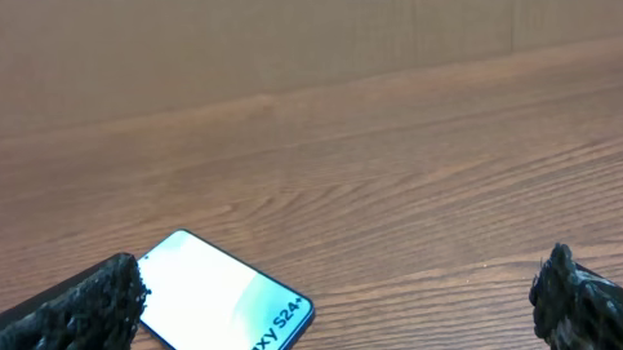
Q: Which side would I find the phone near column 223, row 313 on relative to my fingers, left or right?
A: With the gripper as reference, the phone near column 223, row 313 sits to the left.
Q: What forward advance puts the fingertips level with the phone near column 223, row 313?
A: To be level with the phone near column 223, row 313, the gripper must still advance 0.129 meters.
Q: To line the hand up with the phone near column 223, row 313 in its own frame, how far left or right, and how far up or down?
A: To line the gripper up with the phone near column 223, row 313 in its own frame, it should move 0.084 meters left and 0.166 meters down.
